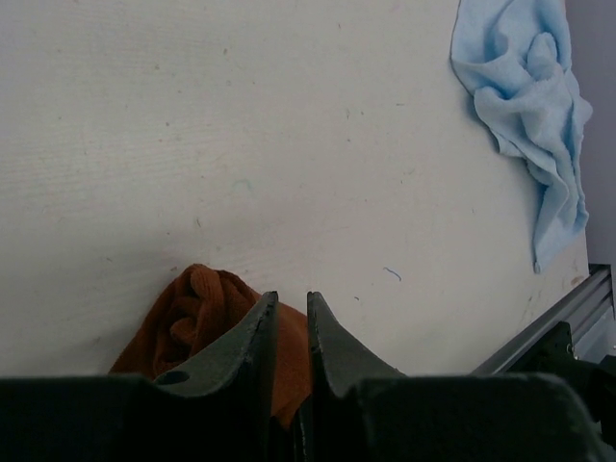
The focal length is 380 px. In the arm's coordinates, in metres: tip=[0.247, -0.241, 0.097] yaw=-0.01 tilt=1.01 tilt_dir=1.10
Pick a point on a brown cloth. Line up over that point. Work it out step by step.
Brown cloth: pixel (206, 300)
Spot straight below the gripper: (218, 279)
Offset right in the picture ~ -0.020 m
Offset up in the picture ~ -0.005 m
Picture right, in the arm's axes = (cos(yaw), sin(yaw)) = (cos(-0.01), sin(-0.01)) = (1.000, -0.010)
Picture up, in the arm's axes = (-sin(yaw), cos(yaw)) = (0.010, 1.000)
Move = offset right * picture right + offset up * picture up = -0.020 * (1.000, -0.010) + (-0.005) * (0.010, 1.000) = (-0.020, -0.005) m
New position = tip + move = (0.247, -0.241) + (-0.020, -0.005) = (0.227, -0.246) m
Distance to move = sqrt((-0.020)**2 + (-0.005)**2) = 0.021 m
Lined up already (within 0.02 m)? 0.021 >= 0.02, so no
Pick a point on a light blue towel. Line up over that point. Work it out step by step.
Light blue towel: pixel (510, 69)
Spot straight below the gripper: (218, 279)
Offset right in the picture ~ 0.272 m
Offset up in the picture ~ 0.184 m
Picture right, in the arm's axes = (cos(yaw), sin(yaw)) = (cos(-0.01), sin(-0.01)) = (1.000, -0.010)
Picture up, in the arm's axes = (-sin(yaw), cos(yaw)) = (0.010, 1.000)
Move = offset right * picture right + offset up * picture up = 0.272 * (1.000, -0.010) + 0.184 * (0.010, 1.000) = (0.274, 0.181) m
New position = tip + move = (0.247, -0.241) + (0.274, 0.181) = (0.521, -0.060) m
Distance to move = sqrt(0.274**2 + 0.181**2) = 0.328 m
Lined up already (within 0.02 m)? 0.328 >= 0.02, so no
